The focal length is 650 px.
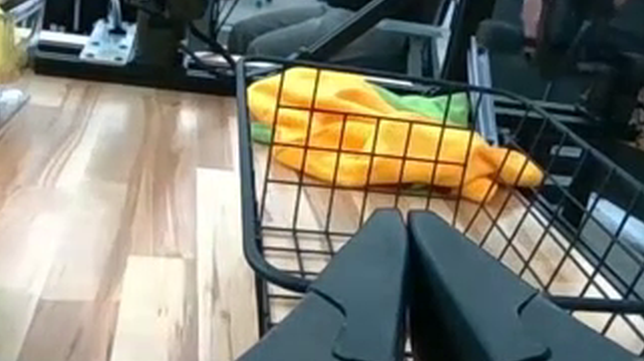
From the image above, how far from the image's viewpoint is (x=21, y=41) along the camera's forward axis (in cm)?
61.1

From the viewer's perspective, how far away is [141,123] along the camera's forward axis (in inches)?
25.53

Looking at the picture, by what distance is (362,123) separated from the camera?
2.034ft

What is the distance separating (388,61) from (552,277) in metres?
1.911

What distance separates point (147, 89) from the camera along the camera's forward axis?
0.741 metres

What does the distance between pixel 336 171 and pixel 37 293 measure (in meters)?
0.269

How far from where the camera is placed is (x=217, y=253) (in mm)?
463

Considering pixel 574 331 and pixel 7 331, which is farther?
pixel 7 331

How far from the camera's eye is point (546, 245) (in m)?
0.559

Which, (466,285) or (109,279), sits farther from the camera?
(109,279)

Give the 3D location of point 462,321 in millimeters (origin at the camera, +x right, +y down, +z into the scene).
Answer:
(16, 16, 73)

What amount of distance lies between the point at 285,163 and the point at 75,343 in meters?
0.282

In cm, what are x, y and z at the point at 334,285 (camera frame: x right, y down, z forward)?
(0.1, 1.2, 7.7)

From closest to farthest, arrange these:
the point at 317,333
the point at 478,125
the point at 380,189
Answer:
the point at 317,333 < the point at 380,189 < the point at 478,125

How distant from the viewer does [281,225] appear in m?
0.515

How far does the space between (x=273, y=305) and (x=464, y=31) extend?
0.504 metres

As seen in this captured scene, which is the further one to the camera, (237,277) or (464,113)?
(464,113)

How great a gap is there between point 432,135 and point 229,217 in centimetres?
22.4

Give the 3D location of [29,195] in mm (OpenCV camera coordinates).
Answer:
(-215, 10, 489)

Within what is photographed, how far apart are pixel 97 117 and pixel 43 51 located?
15.7 cm

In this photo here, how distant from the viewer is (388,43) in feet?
7.603

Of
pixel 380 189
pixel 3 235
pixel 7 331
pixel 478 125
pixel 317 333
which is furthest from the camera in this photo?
pixel 478 125

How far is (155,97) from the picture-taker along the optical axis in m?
0.725
